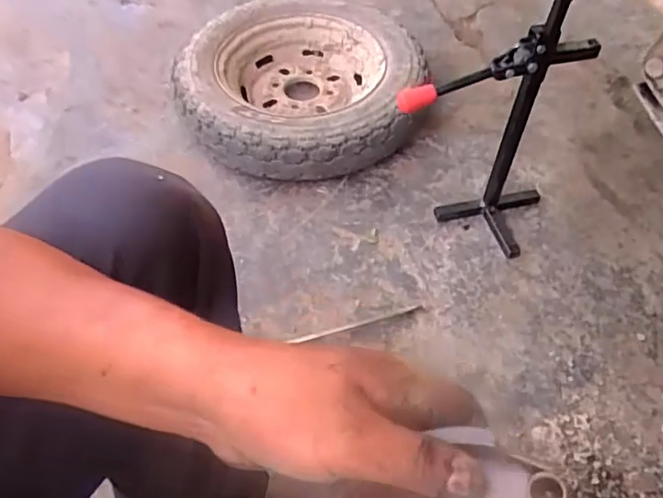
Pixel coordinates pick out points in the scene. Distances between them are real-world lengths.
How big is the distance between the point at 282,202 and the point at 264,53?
356mm

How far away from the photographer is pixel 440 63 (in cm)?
129.8

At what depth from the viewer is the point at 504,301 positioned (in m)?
0.898

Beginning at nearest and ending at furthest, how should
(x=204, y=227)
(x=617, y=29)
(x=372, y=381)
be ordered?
(x=372, y=381) < (x=204, y=227) < (x=617, y=29)

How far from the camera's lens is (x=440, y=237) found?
3.185 ft

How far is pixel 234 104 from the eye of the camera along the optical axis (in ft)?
3.384

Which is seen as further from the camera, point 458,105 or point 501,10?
point 501,10

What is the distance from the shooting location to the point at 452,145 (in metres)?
1.111

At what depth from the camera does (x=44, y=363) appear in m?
0.296

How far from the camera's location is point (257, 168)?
101.5 cm

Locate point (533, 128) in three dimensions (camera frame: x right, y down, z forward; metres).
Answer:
(0.419, -0.249, 1.188)

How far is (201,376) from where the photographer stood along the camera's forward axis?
26.6 centimetres

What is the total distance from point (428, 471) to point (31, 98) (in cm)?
122.2

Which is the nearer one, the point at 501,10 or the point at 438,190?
the point at 438,190

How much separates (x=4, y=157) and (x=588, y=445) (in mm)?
1098

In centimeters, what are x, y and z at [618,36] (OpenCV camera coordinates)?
(66.2, -49.0, 131.6)

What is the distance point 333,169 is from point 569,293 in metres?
0.436

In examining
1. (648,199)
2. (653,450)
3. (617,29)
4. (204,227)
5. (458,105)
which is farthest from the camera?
(617,29)

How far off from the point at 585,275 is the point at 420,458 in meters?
0.760

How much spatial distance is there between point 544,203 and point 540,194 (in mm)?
20

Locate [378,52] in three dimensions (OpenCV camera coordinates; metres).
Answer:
(0.092, -0.382, 1.121)

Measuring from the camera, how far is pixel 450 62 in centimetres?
129.6

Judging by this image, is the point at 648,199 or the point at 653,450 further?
the point at 648,199
